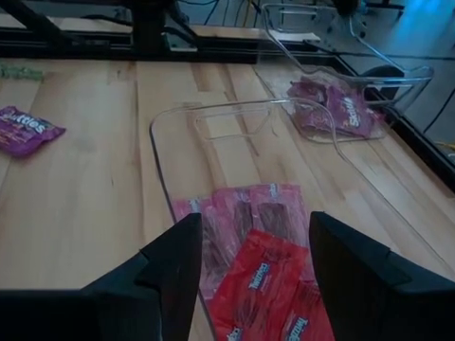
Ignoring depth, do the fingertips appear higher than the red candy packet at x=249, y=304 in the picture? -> Yes
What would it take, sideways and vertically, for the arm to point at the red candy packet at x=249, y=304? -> Right: 12 millimetres, then down: 122 millimetres
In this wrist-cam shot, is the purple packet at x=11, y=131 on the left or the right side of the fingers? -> Left
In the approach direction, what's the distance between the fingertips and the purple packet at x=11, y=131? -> 249 millimetres
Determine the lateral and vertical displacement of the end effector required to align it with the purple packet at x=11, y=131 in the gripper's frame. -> Left: 249 millimetres, then down: 23 millimetres
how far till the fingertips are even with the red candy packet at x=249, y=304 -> 90 millimetres
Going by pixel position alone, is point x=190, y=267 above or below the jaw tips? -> Below
